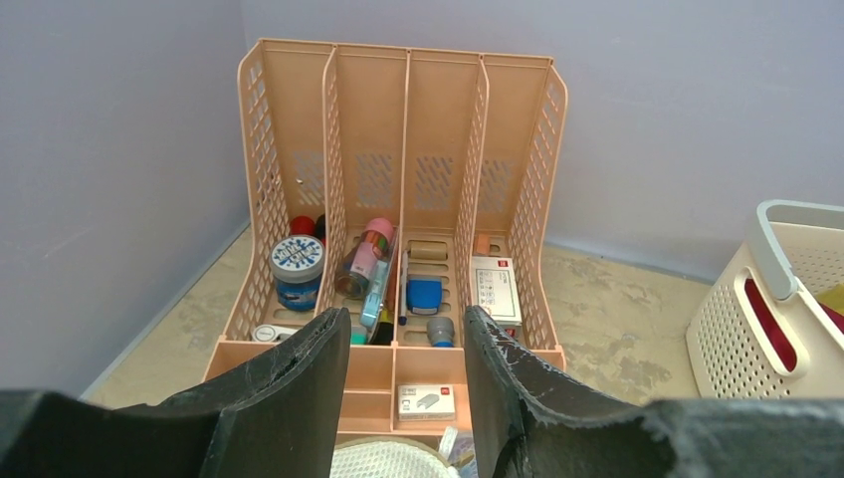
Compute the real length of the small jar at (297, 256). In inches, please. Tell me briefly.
I'd say 3.6 inches.

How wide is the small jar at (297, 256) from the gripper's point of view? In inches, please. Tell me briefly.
I'd put it at 2.1 inches.

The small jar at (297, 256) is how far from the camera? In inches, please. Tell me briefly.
19.6 inches from the camera.

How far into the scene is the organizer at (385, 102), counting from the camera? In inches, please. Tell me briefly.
Roughly 19.8 inches from the viewpoint.

